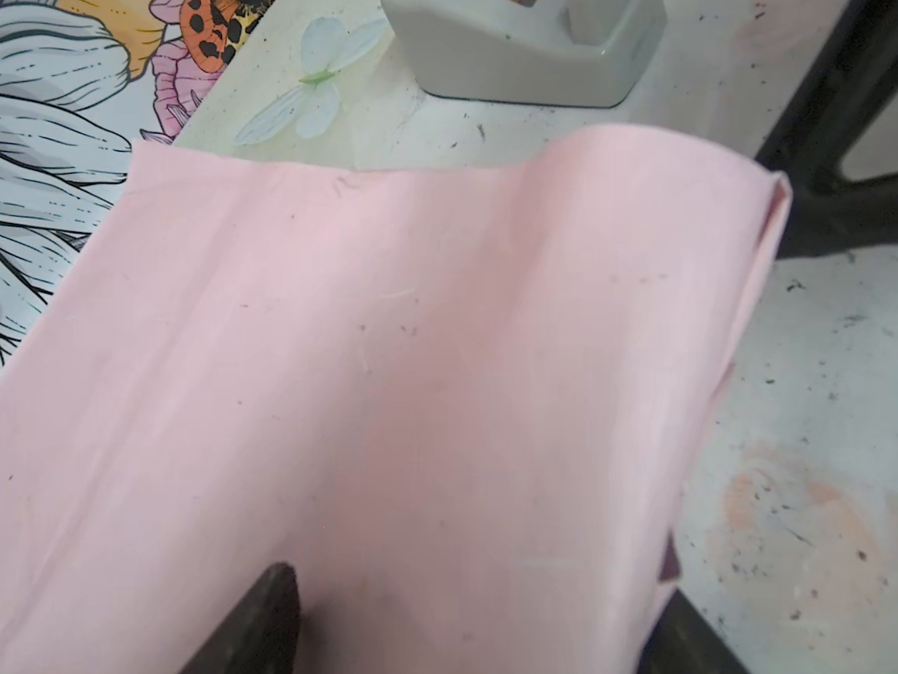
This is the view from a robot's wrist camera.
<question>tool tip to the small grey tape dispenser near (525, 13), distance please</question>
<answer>19.9 centimeters</answer>
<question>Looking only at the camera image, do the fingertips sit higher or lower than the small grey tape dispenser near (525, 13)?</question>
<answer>lower</answer>
